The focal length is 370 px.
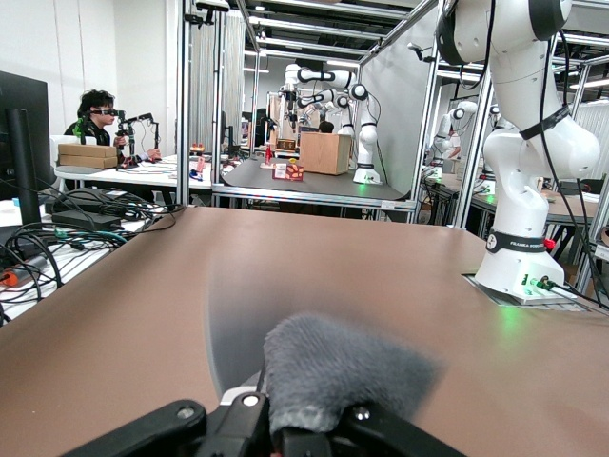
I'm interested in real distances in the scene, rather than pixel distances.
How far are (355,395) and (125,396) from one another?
444 millimetres

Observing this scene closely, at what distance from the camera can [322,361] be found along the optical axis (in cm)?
12.2

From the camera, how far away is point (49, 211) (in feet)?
3.745

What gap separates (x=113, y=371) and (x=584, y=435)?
613 millimetres

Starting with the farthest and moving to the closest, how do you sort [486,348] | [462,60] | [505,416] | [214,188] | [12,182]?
[214,188]
[12,182]
[462,60]
[486,348]
[505,416]

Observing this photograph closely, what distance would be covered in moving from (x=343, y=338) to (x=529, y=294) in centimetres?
84.6

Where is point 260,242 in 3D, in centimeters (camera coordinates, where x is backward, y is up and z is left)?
(-112.6, -2.9, 14.4)

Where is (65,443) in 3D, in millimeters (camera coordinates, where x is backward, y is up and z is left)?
(-383, -220, 253)

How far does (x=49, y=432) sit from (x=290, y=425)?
43.0cm

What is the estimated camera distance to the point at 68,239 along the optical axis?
964 millimetres

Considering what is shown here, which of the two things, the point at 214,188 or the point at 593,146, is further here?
the point at 214,188

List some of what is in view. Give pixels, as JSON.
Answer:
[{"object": "dark side table", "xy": [305, 184]}, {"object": "ceiling", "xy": [313, 21]}, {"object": "brown cardboard box", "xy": [325, 153]}, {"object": "cluttered white bench", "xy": [143, 173]}]

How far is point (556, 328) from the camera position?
2.388 ft

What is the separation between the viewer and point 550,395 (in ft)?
1.725

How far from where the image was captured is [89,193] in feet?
4.091

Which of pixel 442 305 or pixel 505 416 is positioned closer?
pixel 505 416

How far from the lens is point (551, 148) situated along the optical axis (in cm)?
71.2

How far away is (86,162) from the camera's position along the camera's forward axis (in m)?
2.254
